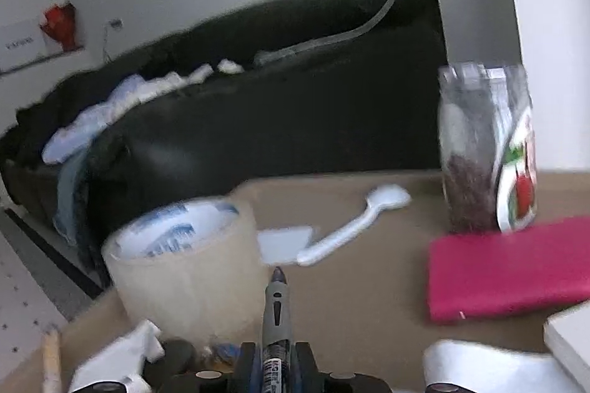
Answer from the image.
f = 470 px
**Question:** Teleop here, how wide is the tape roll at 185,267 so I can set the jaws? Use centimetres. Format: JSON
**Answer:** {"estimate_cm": 8.5}

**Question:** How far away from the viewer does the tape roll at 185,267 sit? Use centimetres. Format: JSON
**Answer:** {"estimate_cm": 24.5}

